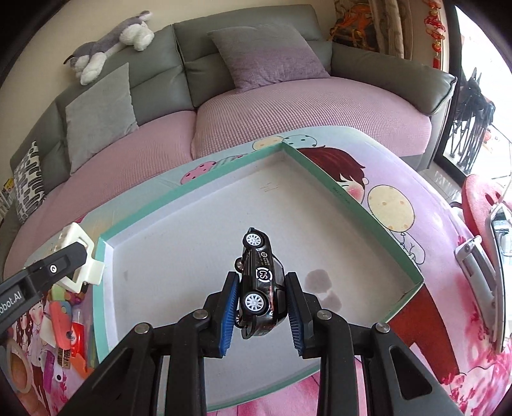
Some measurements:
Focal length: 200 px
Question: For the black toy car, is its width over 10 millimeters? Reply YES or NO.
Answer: YES.

